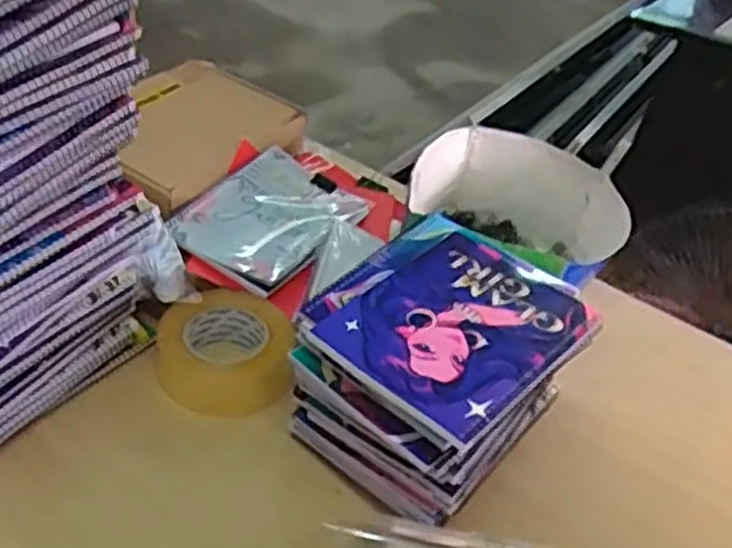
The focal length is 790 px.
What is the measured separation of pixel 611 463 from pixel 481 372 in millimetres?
281

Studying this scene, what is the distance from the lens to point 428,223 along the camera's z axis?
0.787m

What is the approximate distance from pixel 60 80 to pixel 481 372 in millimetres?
374

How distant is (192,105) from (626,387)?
683 mm

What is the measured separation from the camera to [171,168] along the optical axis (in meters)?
1.073

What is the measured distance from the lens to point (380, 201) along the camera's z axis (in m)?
1.078

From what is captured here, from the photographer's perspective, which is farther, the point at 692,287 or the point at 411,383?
the point at 692,287

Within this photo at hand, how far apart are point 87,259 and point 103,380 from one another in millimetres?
153

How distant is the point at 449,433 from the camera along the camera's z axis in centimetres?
58.6

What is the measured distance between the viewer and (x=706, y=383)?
940mm

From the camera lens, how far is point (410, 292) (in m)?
0.689

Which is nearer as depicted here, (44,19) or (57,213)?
(44,19)

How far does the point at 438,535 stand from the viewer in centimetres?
67.8

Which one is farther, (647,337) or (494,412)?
(647,337)

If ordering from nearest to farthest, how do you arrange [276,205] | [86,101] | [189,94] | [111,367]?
[86,101] < [111,367] < [276,205] < [189,94]

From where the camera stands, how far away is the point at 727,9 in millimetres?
2630

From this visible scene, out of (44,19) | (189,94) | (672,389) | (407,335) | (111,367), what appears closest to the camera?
(44,19)

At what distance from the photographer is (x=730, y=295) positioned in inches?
47.56

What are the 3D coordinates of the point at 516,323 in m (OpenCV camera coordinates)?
(0.118, 0.041, 0.681)

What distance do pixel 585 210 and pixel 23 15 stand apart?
0.706 m

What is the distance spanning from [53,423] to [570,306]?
1.584 ft

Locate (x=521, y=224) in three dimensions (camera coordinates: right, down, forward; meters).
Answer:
(0.192, -0.063, 1.076)

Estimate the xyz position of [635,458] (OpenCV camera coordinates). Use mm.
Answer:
(260, 184, 842)
